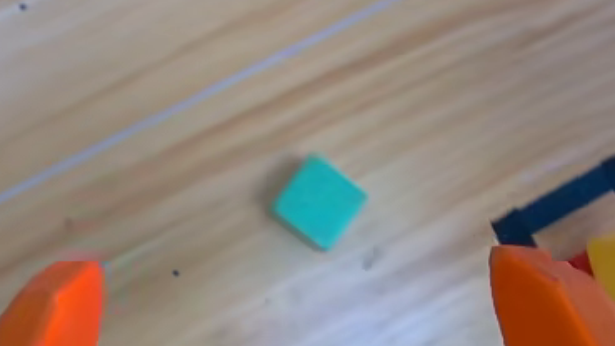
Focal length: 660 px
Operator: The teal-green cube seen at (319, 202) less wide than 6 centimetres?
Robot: yes
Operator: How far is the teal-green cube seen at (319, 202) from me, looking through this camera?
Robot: ~36.5 centimetres
